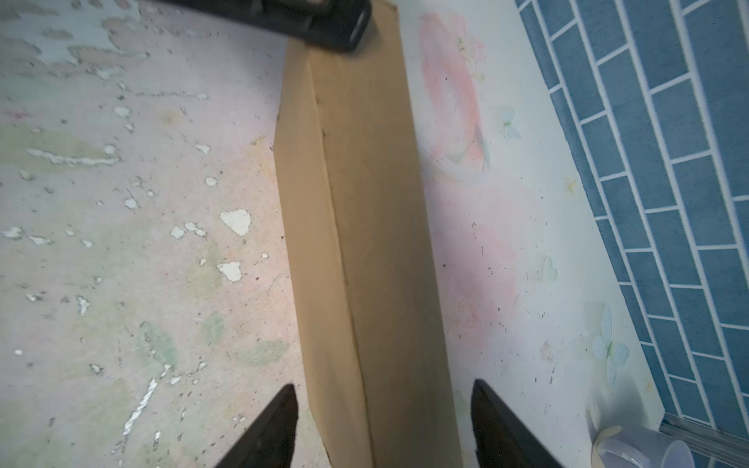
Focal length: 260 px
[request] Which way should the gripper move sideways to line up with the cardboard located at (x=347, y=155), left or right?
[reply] left
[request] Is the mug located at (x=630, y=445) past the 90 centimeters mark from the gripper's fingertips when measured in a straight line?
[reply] no
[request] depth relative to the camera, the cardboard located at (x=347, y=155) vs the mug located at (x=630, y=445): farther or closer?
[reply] closer
